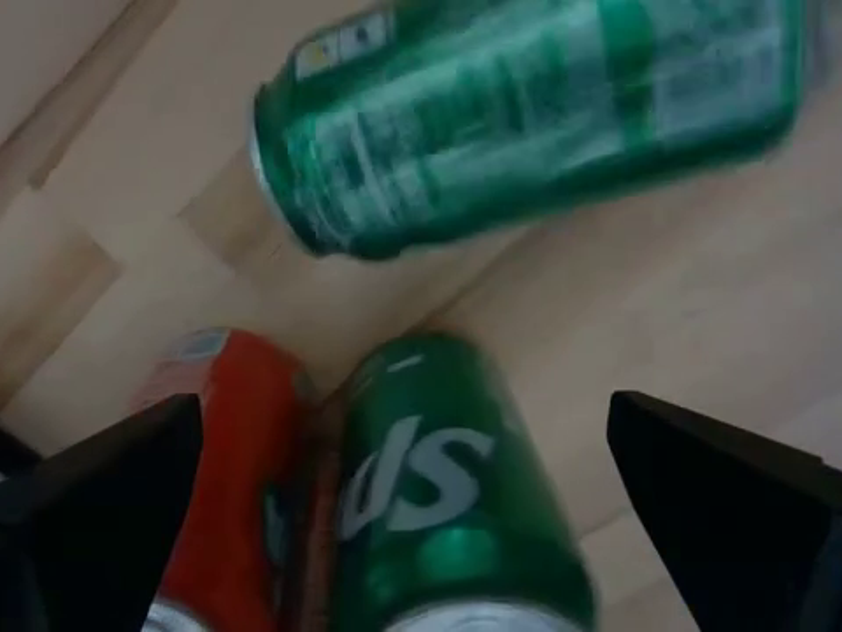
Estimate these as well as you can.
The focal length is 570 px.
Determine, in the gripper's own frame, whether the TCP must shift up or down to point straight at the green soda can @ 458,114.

up

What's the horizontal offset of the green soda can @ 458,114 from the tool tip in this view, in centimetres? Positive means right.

1.5

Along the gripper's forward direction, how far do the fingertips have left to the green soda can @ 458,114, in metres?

0.039

